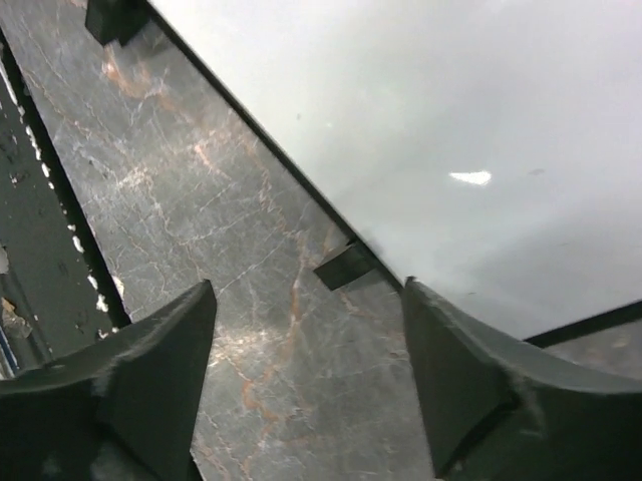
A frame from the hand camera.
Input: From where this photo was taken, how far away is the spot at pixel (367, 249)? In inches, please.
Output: 7.3 in
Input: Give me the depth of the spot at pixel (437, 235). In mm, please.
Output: 162 mm
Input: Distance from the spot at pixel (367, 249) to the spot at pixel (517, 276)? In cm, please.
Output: 6.0 cm
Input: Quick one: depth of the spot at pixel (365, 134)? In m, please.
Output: 0.157 m
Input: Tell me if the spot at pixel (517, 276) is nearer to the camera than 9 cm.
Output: no
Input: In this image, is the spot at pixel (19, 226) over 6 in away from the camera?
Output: yes
